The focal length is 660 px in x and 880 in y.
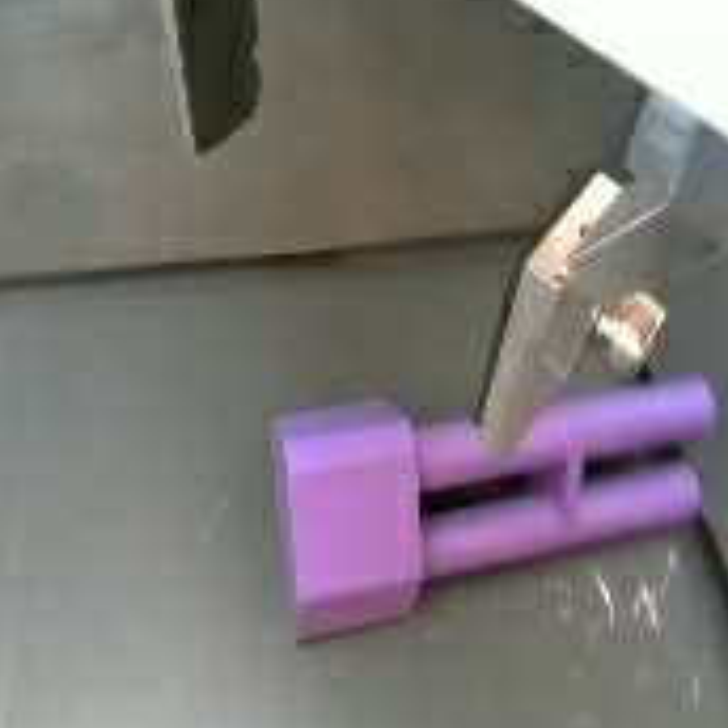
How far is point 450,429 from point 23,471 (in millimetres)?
162

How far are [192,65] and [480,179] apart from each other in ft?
0.612

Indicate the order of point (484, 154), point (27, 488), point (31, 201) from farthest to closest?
point (484, 154)
point (31, 201)
point (27, 488)

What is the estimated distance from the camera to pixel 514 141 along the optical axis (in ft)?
0.995

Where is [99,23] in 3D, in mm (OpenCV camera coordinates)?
(-110, -106, 267)

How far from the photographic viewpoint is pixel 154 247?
286 millimetres

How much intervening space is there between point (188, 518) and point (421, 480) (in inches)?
3.54

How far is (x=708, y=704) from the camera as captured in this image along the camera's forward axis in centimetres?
22.6

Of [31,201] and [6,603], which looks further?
[31,201]

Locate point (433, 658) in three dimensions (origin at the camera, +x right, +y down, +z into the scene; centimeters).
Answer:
(2.3, 7.5, 22.5)

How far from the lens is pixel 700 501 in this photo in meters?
0.247

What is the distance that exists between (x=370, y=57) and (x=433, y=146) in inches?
1.59

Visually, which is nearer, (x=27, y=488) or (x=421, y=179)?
(x=27, y=488)

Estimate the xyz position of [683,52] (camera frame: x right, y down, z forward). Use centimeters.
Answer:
(3.6, -2.7, 7.8)

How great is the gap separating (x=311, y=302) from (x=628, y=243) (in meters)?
0.198

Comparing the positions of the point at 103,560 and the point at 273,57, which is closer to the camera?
the point at 103,560

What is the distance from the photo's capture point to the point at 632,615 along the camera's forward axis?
23.8 centimetres

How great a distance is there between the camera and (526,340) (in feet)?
0.408

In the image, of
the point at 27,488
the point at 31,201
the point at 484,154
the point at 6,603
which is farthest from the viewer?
the point at 484,154

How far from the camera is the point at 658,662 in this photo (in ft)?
0.757

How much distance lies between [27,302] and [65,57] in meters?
0.081

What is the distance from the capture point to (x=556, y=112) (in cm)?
30.4

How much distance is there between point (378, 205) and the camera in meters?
0.298
